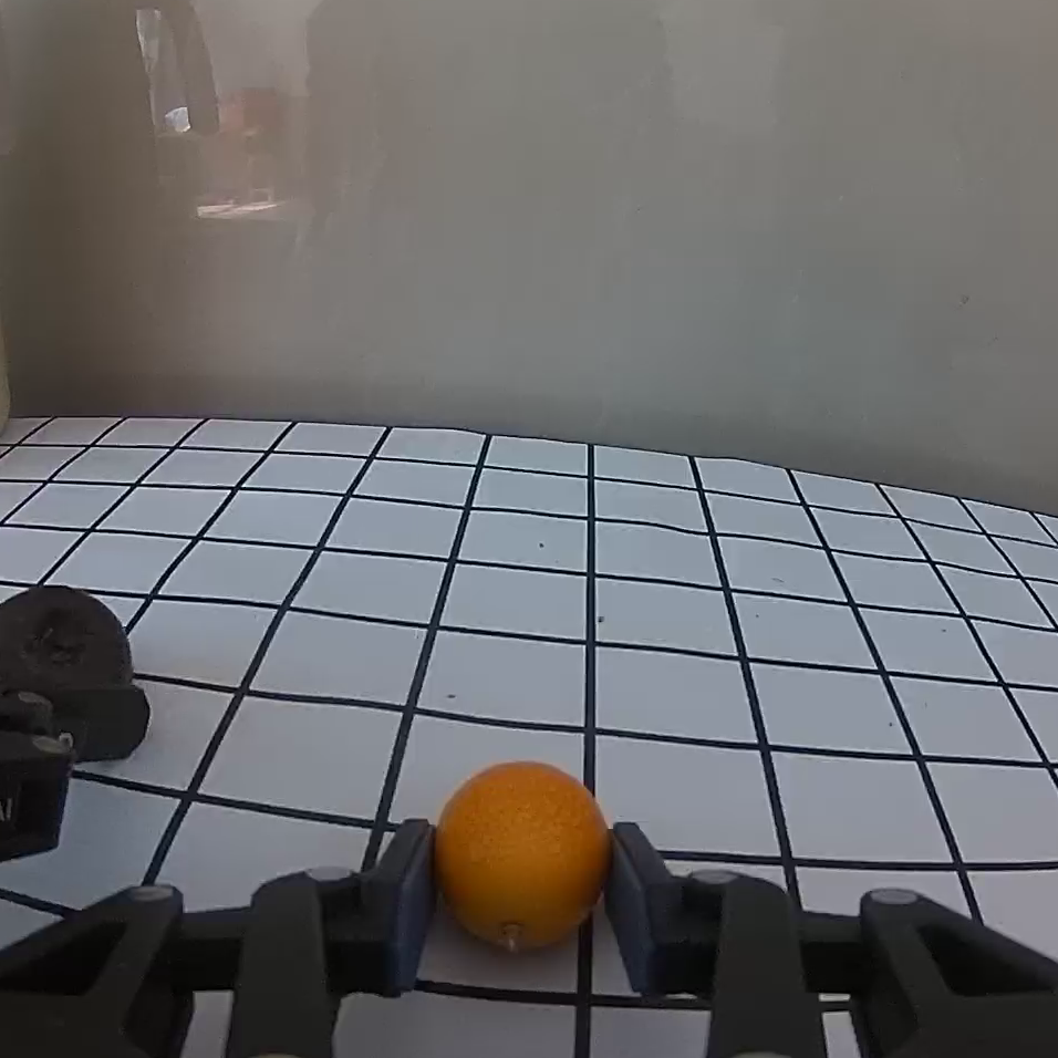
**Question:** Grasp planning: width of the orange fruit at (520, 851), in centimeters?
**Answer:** Approximately 2.9 centimetres

